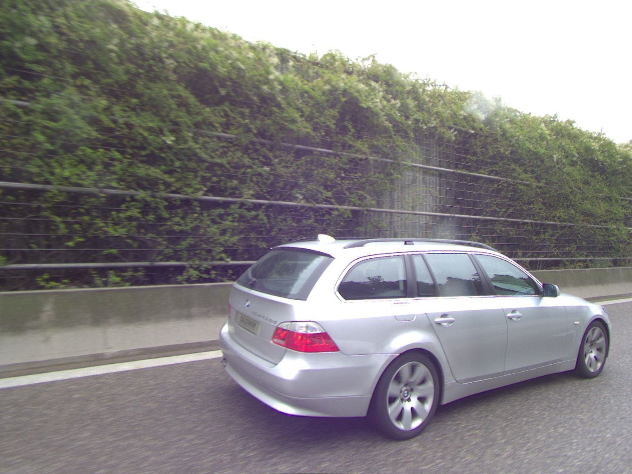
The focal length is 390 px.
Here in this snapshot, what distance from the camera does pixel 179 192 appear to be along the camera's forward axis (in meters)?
5.88

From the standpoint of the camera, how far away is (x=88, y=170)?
16.5 ft

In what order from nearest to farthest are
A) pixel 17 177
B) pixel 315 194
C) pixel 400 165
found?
pixel 17 177 < pixel 315 194 < pixel 400 165

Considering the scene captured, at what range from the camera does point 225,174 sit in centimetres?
648

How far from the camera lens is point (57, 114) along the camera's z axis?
4963 mm

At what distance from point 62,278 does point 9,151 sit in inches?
66.1

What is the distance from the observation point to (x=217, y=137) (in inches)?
251

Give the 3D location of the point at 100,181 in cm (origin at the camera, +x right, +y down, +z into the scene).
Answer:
(-291, -71, 523)

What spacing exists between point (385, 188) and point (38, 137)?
6.15 m

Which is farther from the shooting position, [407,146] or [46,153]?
[407,146]

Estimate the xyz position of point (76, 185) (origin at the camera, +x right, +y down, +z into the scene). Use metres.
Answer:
(-3.19, -0.66, 5.14)

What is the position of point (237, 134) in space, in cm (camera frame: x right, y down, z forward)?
(-130, -162, 641)

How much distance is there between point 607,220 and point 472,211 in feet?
21.3

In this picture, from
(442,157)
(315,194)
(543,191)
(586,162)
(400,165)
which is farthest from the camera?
(586,162)

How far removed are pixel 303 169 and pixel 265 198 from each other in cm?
107

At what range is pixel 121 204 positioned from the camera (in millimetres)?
5583

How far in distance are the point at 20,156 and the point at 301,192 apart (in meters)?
4.12

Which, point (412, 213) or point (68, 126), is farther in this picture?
point (412, 213)

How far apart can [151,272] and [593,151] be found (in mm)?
13516

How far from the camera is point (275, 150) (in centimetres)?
666

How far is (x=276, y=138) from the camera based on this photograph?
6.87 metres

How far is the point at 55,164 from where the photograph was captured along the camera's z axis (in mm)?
5049
